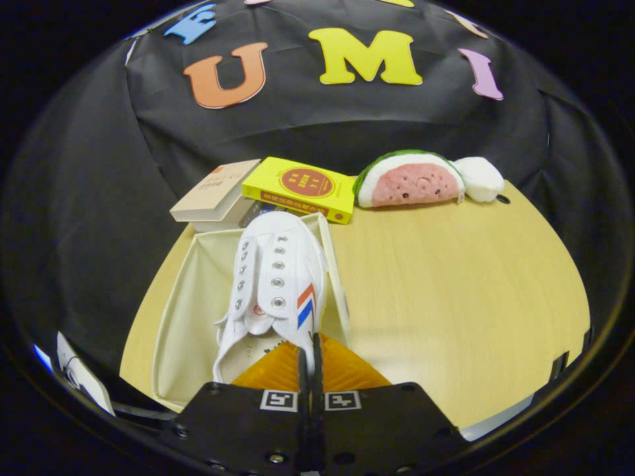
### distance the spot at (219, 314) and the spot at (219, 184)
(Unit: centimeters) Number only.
40.3

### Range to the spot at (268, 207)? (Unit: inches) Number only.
20.0

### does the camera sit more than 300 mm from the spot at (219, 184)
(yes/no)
Yes.

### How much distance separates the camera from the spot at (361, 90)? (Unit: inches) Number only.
20.9

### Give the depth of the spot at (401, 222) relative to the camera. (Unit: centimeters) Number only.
47.7

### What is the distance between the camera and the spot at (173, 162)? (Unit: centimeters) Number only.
70.1

